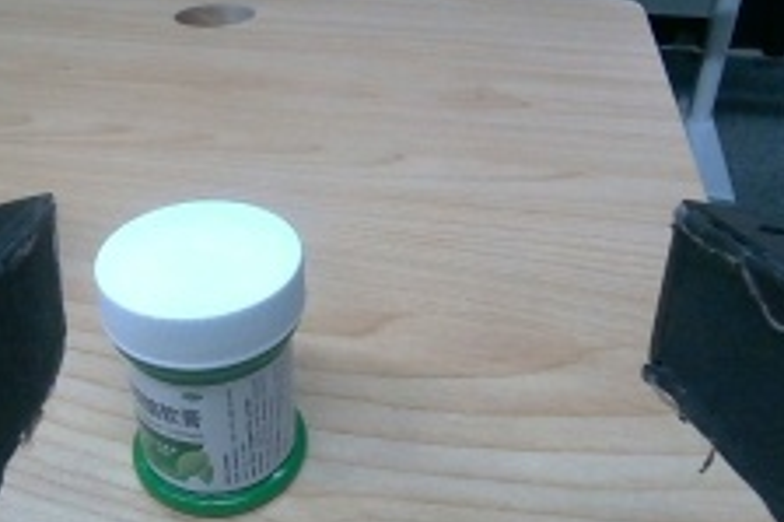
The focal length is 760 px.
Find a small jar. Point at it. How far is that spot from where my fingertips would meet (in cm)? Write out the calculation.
Where the fingertips would meet: pixel (342, 250), depth ≈ 11.2 cm
Small jar: pixel (197, 271), depth ≈ 14.4 cm
Ahead = object depth - fingertip depth = 14.4 - 11.2 = 3.2 cm
Right of the fingertips ≈ -2.5 cm
Down from the fingertips ≈ 0.6 cm
Straight-line distance = sqrt(ahead^2 + right^2 + down^2) = sqrt(3.2^2 + (-2.5)^2 + 0.6^2) = 4.1 cm
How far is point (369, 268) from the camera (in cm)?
23.6
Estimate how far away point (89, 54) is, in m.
0.42
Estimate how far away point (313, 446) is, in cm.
17.6
